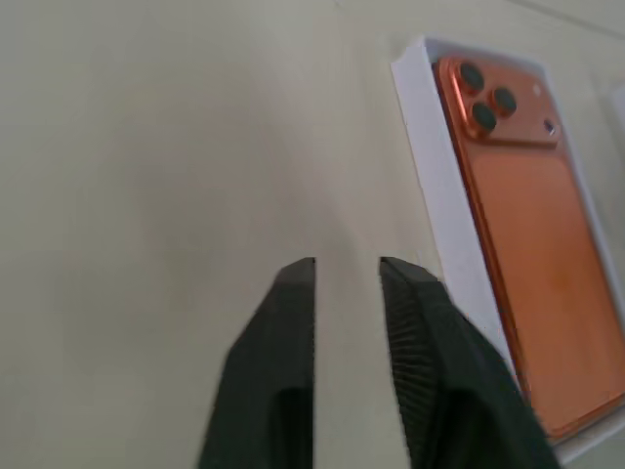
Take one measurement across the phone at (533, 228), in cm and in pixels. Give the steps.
True size ≈ 16.0 cm
Edges: (485, 60), (589, 423)
Size in pixels = √((589 − 485)² + (423 − 60)²) = 378 px
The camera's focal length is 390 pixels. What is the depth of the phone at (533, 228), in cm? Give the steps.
Distance = focal length × true size / size in pixels = 390 × 16.0 / 378 = 16.5 cm
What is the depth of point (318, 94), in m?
0.158
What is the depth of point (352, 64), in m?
0.171
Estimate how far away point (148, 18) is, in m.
0.134
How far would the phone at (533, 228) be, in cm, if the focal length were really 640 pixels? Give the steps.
Distance = focal length × true size / size in pixels = 640 × 16.0 / 378 = 27.1 cm
